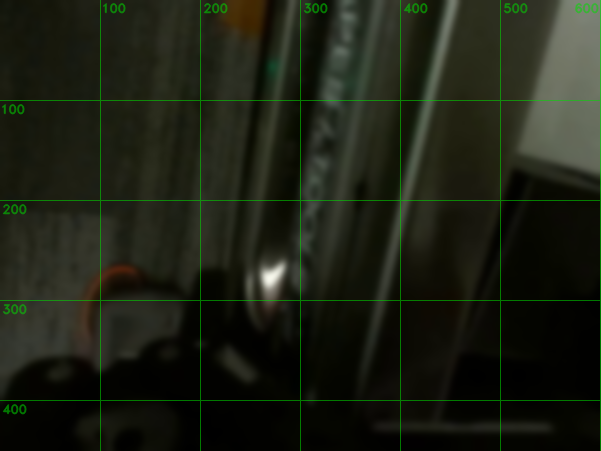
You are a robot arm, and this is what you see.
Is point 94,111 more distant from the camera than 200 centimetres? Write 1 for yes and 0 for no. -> 0
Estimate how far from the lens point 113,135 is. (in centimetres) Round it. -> 95 centimetres
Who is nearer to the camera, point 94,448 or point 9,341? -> point 94,448
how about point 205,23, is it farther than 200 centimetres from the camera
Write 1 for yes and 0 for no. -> 0
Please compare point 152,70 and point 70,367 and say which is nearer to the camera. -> point 70,367
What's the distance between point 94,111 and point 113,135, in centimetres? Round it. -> 5 centimetres
